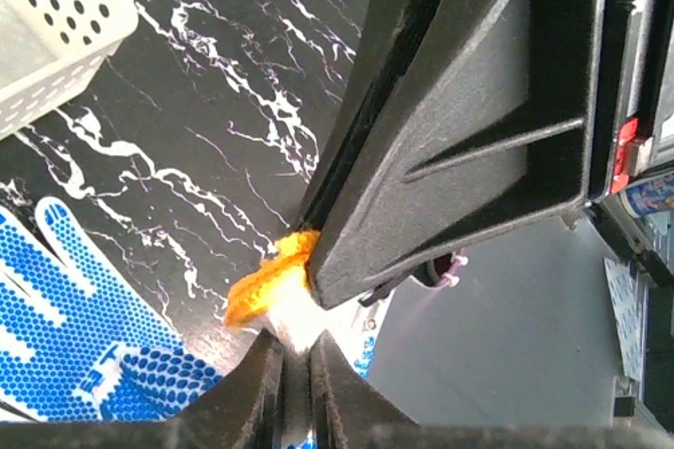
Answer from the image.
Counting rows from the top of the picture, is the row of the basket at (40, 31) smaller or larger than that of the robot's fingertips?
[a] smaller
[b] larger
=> [a] smaller
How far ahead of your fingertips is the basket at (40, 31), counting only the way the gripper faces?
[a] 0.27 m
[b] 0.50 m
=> [a] 0.27 m
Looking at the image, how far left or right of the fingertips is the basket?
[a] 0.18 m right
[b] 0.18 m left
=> [b] 0.18 m left
